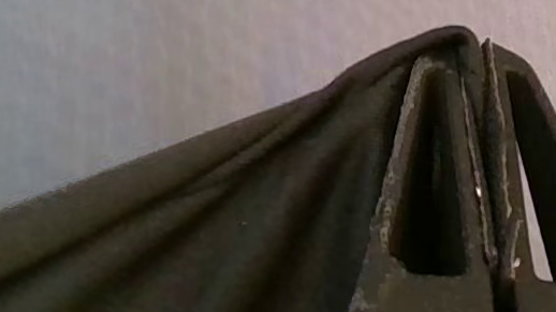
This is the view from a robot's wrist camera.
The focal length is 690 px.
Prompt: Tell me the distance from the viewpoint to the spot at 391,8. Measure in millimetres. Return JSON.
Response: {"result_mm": 210}

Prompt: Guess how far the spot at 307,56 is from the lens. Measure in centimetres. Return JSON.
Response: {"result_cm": 20.2}

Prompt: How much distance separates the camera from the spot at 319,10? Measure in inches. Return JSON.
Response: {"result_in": 8.1}

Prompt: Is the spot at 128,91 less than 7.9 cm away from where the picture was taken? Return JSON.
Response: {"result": false}

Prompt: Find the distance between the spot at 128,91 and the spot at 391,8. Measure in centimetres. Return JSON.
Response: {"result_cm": 8.2}

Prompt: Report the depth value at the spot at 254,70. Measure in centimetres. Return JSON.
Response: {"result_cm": 19.8}

